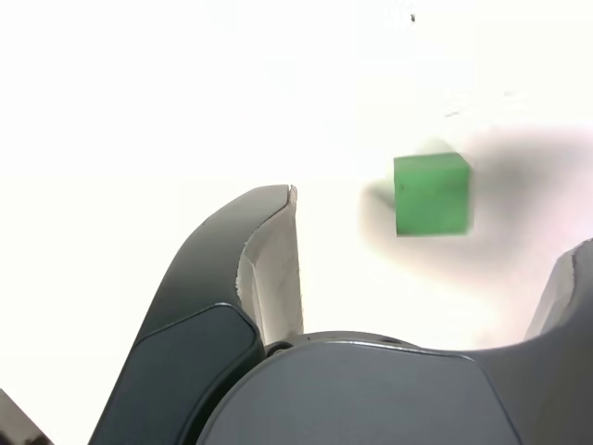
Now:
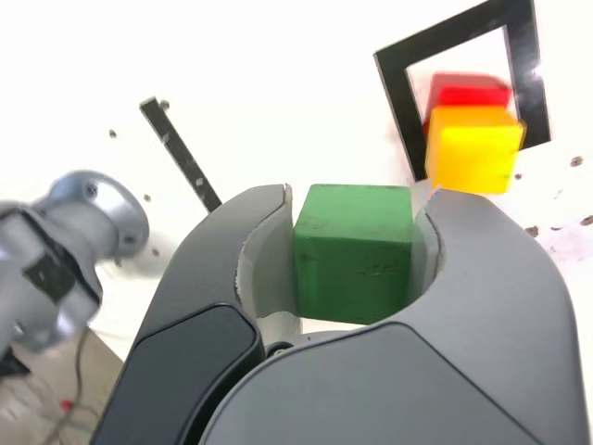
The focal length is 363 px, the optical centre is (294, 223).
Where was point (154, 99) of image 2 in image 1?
hidden
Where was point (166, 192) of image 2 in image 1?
out of view
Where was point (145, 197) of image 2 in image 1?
out of view
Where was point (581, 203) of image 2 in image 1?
out of view
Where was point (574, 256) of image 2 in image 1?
out of view
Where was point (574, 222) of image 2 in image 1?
out of view
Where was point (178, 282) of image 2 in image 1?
on the gripper
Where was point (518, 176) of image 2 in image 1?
out of view
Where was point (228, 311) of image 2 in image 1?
on the gripper
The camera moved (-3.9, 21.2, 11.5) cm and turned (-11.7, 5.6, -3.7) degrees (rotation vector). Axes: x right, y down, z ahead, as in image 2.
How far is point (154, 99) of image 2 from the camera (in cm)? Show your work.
Same point in image 1: hidden, so can't triangulate
Estimated depth: about 29.9 cm
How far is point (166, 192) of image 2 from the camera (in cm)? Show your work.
Same point in image 1: out of view, so can't triangulate
Estimated depth: about 35.0 cm
